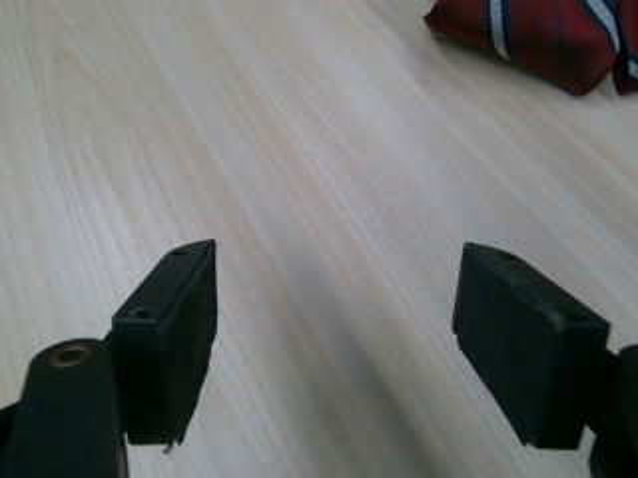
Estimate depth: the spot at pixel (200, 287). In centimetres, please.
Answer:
8.6 cm.
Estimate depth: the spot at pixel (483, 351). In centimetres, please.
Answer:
9.0 cm.
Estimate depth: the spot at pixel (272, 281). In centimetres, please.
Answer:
14.9 cm.
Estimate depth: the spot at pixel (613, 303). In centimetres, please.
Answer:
14.0 cm.
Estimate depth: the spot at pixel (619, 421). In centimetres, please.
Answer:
6.3 cm.
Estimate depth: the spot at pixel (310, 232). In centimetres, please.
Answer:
15.4 cm.
